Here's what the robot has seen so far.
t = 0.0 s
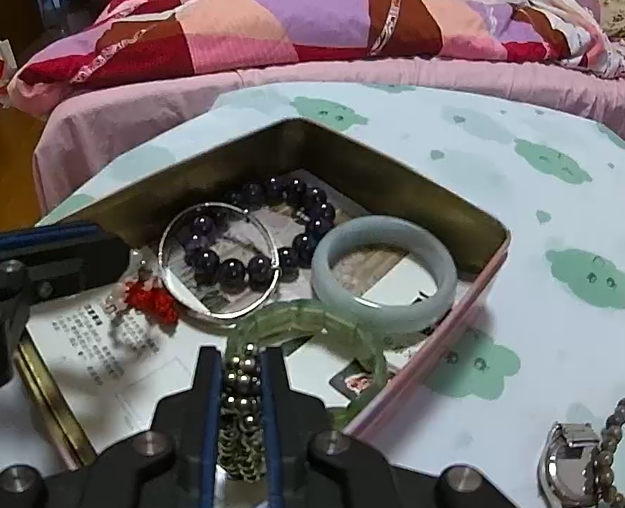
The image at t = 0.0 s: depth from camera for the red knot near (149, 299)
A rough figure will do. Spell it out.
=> One hundred eighty-seven millimetres
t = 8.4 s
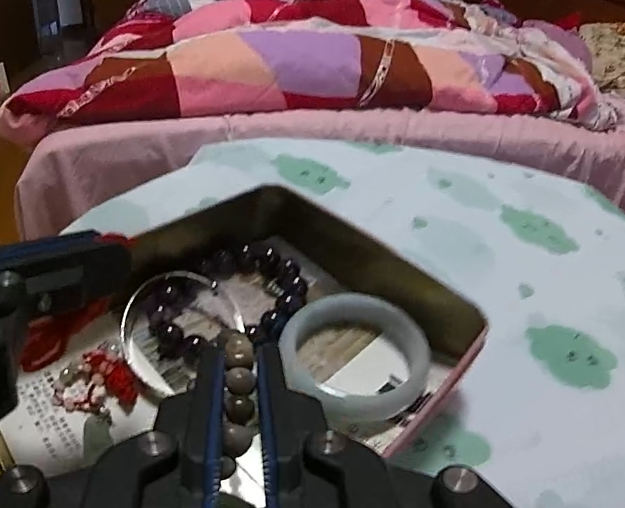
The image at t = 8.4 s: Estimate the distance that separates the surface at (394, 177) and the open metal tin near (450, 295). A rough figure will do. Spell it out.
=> One hundred seventy-seven millimetres
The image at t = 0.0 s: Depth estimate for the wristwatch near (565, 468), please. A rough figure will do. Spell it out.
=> One hundred forty-two millimetres
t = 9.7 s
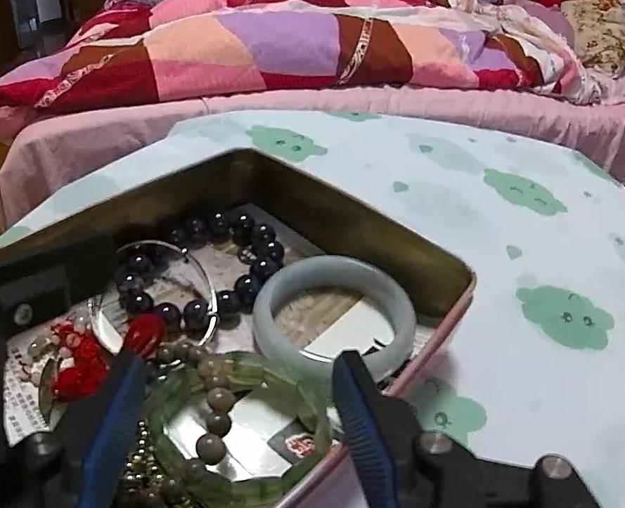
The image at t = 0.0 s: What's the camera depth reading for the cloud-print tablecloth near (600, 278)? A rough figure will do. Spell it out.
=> Two hundred twenty-four millimetres
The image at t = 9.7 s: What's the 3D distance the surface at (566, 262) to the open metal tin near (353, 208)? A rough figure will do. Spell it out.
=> One hundred fifty-six millimetres
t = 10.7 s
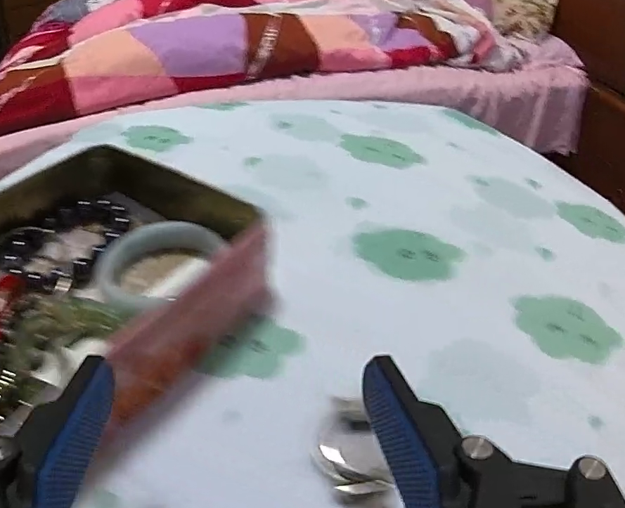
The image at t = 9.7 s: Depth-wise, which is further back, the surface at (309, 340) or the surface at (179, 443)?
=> The surface at (309, 340)
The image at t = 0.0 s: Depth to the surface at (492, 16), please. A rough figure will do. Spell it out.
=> Nine hundred forty-six millimetres
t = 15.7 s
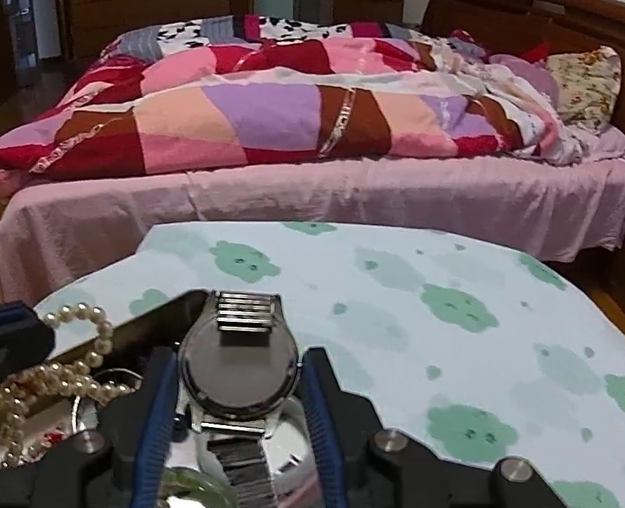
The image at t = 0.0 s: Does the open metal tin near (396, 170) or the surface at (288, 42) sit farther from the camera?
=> The surface at (288, 42)
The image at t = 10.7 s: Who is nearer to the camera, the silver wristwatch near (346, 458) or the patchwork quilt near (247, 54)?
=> The silver wristwatch
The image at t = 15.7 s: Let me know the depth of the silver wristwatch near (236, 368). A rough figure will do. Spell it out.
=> One hundred eighteen millimetres
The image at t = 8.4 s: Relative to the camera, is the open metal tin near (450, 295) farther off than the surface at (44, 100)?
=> Nope
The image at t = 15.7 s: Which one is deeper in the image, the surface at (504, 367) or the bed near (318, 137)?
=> The bed near (318, 137)
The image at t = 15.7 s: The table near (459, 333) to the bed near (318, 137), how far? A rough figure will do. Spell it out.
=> Six hundred seventy millimetres
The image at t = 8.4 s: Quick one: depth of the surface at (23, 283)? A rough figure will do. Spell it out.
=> Ninety millimetres
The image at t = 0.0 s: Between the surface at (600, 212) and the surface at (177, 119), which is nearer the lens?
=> The surface at (600, 212)
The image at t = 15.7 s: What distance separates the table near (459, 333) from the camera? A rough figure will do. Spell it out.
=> Three hundred twenty-seven millimetres
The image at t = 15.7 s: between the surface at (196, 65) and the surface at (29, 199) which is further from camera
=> The surface at (196, 65)
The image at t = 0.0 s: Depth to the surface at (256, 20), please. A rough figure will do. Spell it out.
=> Seven hundred sixty-four millimetres
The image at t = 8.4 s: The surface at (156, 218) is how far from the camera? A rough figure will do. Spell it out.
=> Two hundred seventy-five millimetres
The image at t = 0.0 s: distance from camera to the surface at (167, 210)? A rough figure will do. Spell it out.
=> Two hundred seventeen millimetres
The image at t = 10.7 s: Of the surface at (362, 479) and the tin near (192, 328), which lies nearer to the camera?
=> The surface at (362, 479)
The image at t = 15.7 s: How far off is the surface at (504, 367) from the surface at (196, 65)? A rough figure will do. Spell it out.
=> One thousand thirty millimetres
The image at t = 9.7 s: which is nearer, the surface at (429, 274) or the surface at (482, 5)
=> The surface at (429, 274)
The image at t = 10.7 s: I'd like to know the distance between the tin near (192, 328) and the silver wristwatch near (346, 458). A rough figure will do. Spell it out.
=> Eighty-four millimetres
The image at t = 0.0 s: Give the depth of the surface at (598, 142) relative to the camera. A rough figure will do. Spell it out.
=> Three hundred thirty-one millimetres
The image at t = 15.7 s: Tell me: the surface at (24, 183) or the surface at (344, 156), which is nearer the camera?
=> The surface at (24, 183)
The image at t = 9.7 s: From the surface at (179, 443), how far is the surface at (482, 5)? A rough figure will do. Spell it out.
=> One thousand seven hundred thirty-one millimetres
